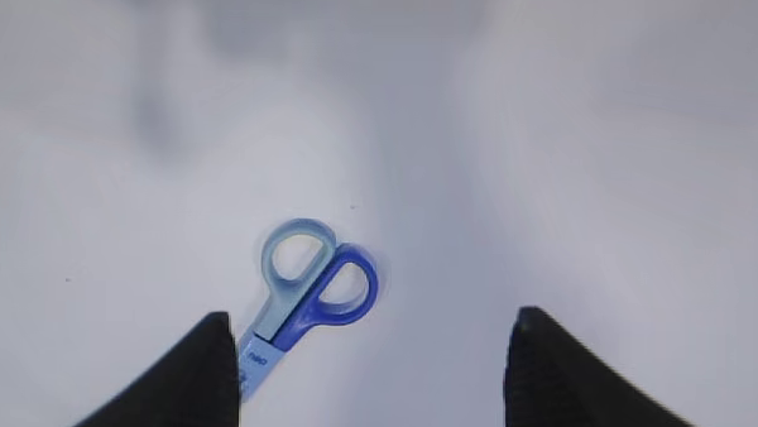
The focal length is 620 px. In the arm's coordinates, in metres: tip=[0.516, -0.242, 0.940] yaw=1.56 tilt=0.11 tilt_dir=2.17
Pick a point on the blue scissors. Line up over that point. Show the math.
Blue scissors: at (303, 289)
Spot straight below the gripper: (331, 134)
Offset right in the picture ~ -0.013 m
Offset up in the picture ~ -0.066 m
Picture right, in the arm's axes = (cos(yaw), sin(yaw)) = (cos(1.56), sin(1.56)) = (0.011, 1.000)
Picture up, in the arm's axes = (-sin(yaw), cos(yaw)) = (-1.000, 0.011)
Move = offset right * picture right + offset up * picture up = -0.013 * (0.011, 1.000) + (-0.066) * (-1.000, 0.011) = (0.066, -0.014) m
Target = tip + move = (0.516, -0.242) + (0.066, -0.014) = (0.582, -0.256) m
Length of the move = sqrt(0.066**2 + (-0.014)**2) = 0.067 m
Lined up before moving (within 0.02 m)? 0.067 >= 0.02, so no
